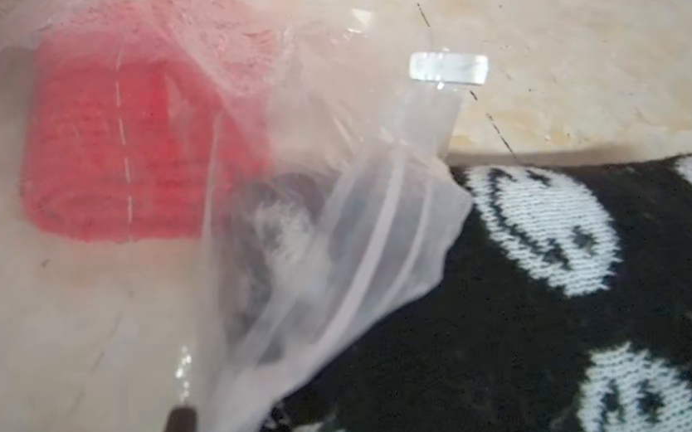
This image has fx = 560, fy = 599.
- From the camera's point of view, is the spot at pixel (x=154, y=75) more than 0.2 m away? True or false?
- true
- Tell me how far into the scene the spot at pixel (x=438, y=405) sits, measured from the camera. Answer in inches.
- The camera is 8.6 in from the spot at pixel (x=438, y=405).
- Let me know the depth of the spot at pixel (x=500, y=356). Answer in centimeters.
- Close to 23.8 cm.
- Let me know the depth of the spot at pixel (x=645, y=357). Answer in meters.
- It's about 0.262 m away.
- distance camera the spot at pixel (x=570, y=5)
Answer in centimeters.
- About 53.3 cm from the camera.
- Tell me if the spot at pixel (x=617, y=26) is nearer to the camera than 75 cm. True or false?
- true
